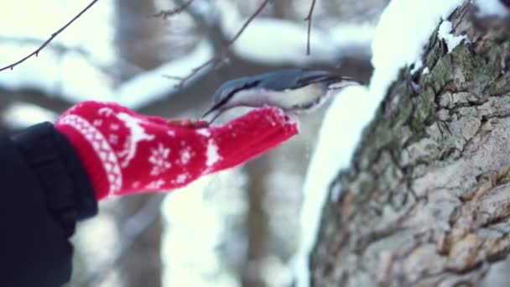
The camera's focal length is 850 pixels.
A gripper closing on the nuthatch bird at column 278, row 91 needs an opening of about 38 mm.
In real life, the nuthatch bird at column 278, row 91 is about 140 mm long.
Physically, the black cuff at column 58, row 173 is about 95 mm in length.
